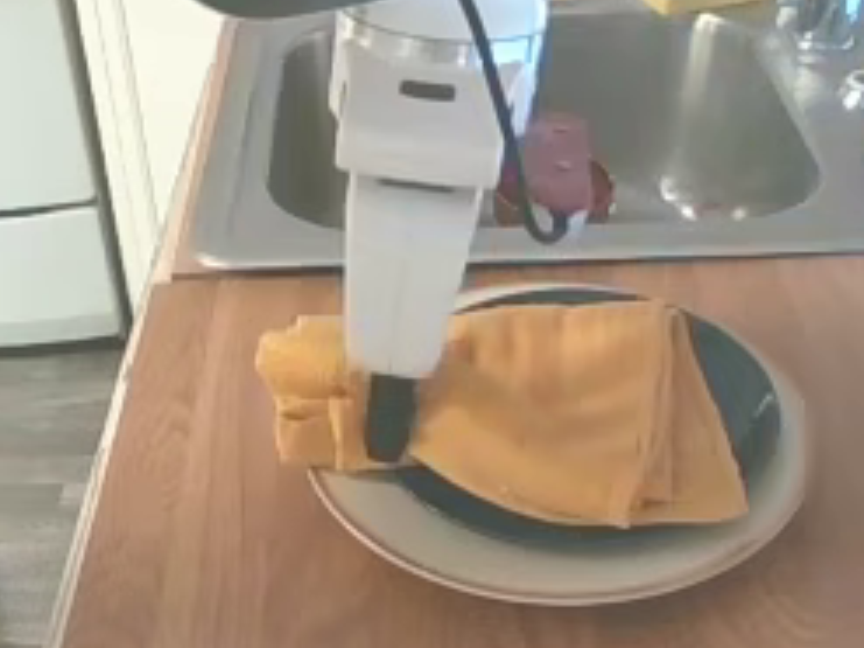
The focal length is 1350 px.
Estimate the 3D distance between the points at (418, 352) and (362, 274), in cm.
3.8
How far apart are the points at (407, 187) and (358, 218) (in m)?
0.02
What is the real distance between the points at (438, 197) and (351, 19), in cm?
8.9
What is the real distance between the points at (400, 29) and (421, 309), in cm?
11.1
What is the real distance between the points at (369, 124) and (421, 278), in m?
0.06
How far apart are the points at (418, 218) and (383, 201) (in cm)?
1.5
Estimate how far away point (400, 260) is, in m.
0.52
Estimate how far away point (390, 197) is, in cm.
51.8
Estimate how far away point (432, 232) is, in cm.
51.2
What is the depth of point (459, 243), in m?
0.51
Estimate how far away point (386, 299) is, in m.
0.52
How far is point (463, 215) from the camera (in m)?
0.51
